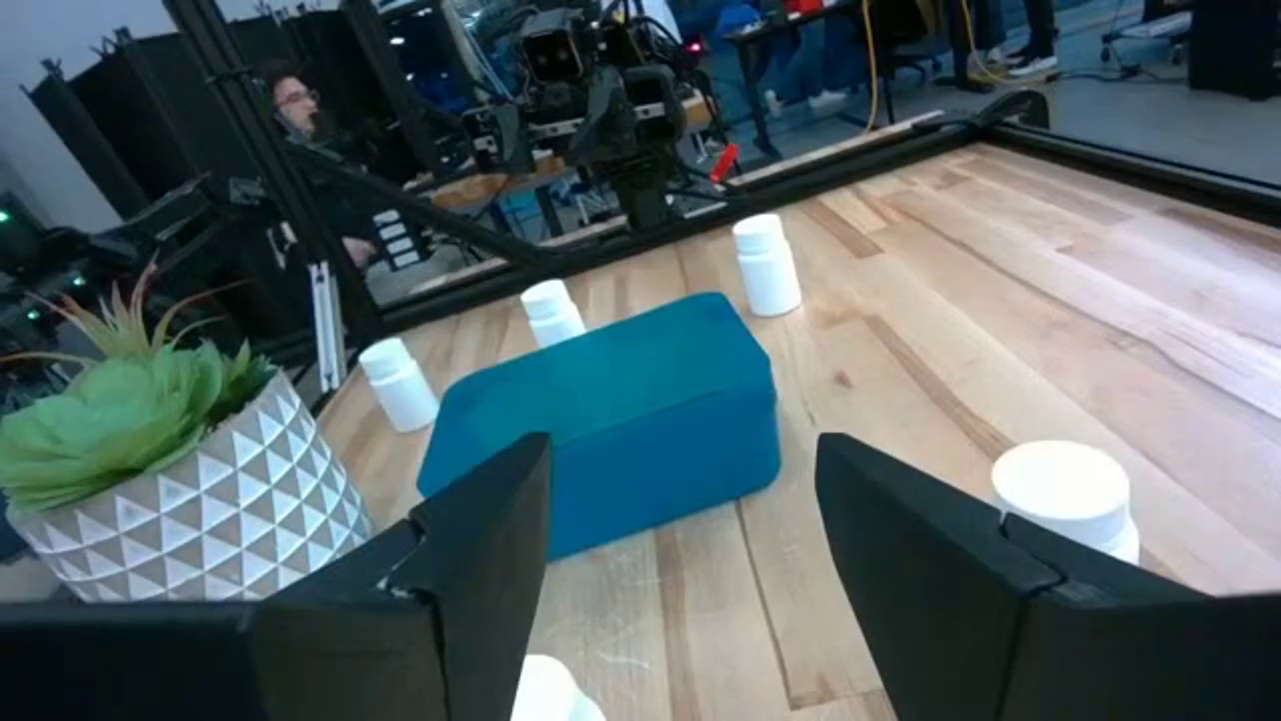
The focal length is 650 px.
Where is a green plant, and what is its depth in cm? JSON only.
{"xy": [149, 397], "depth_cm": 29.8}
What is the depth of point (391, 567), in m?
0.063
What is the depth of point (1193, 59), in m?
2.957
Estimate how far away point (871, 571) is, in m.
0.087
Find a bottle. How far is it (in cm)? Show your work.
Pixel: (767, 267)
Edge pixels: (754, 216), (779, 313)
Span in the image = √((779 - 754)² + (313 - 216)²) = 100 px
Actual span ≈ 7.6 cm
Distance = focal length × actual span / span in the image = 650 × 7.6 / 100 = 49.4 cm
